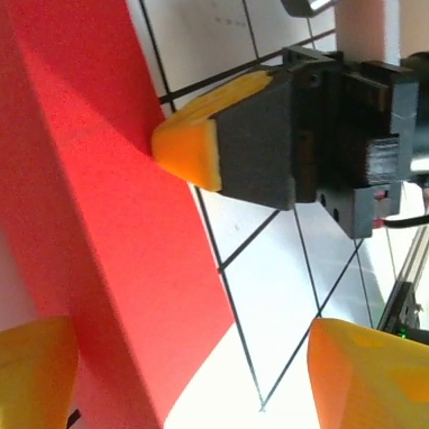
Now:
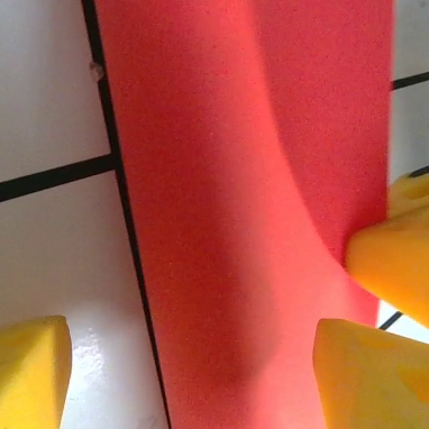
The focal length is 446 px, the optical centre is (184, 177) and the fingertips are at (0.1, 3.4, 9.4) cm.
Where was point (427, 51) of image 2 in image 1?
[228, 52]
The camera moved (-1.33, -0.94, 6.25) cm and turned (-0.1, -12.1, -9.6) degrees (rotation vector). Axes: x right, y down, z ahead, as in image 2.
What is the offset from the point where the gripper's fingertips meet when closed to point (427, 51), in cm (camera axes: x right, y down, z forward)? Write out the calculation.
In image 1: (228, 52)
Lens distortion: small
Without the rotation = (228, 52) rotated by (0.1, 12.1, 9.6) degrees = (348, 63)
Disparity in x = 348 - 427 = -79 px
Pixels from centre = 348 - 184 = 164 px
Depth = (focal length * move right - pixels from centre * move ahead) / disparity = (446 * (-1.33) - 164 * 6.25) / (-79) = (-593.18 - 1025) / (-79) = -1618.18 / (-79) = 20.5 cm
Right of the camera: about 11.3 cm
Down from the camera: about -5.9 cm
From the fingertips = (right, down, depth) - fingertips = (11.3, -5.9, 20.5) - (0.1, 3.4, 9.4) = (11.2, -9.3, 11.1) cm
Between the fingers? no
